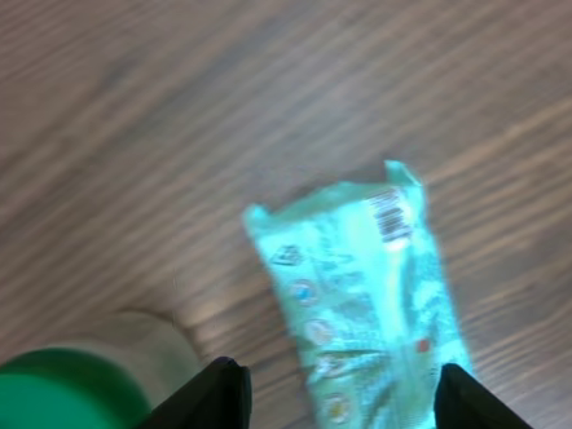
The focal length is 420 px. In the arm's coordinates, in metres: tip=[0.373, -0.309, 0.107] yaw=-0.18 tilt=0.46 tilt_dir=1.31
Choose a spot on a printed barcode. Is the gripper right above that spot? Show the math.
Printed barcode: at (387, 204)
Going straight down, the gripper lands at: (329, 310)
Gap right in the picture ≈ 0.025 m
Gap up in the picture ≈ 0.047 m
Picture right, in the arm's axes = (cos(yaw), sin(yaw)) = (cos(-0.18), sin(-0.18)) = (0.984, -0.179)
Picture up, in the arm's axes = (-sin(yaw), cos(yaw)) = (0.179, 0.984)
Move = gap right × picture right + gap up × picture up = 0.025 × (0.984, -0.179) + 0.047 × (0.179, 0.984) = (0.033, 0.042) m
New position = tip + move = (0.373, -0.309) + (0.033, 0.042) = (0.406, -0.267) m
Distance to move = √(0.033² + 0.042²) = 0.053 m
Lined up (within 0.02 m)? 0.053 ≥ 0.02, so no
